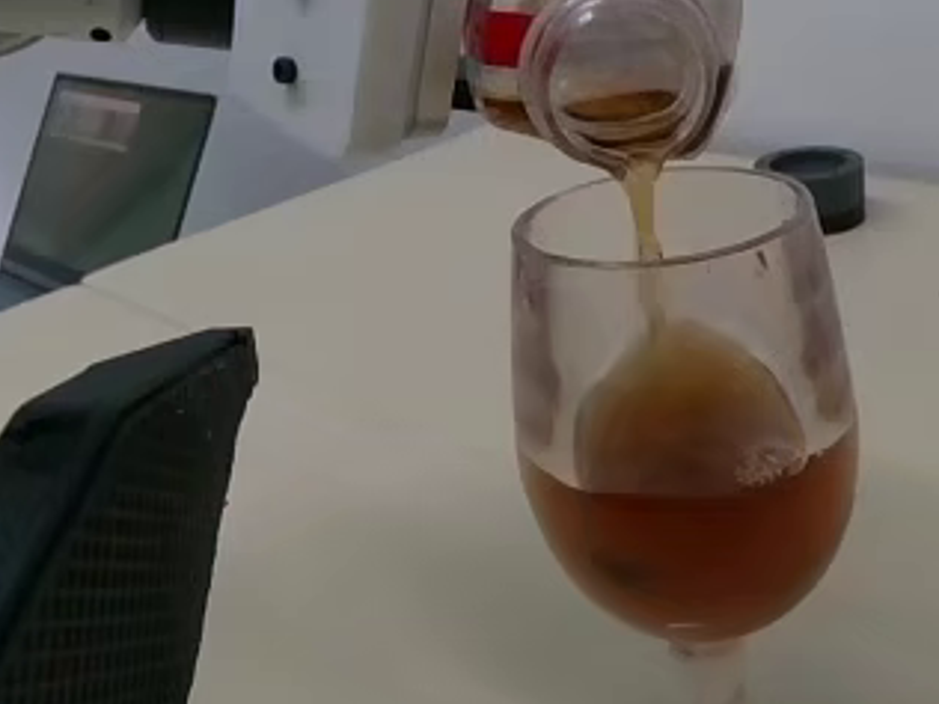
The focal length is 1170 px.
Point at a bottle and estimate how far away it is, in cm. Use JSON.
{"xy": [598, 46], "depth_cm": 23.5}
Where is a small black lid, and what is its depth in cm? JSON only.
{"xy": [845, 209], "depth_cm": 66.5}
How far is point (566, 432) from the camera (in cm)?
23.2
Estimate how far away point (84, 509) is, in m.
0.068
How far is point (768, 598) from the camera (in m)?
0.239
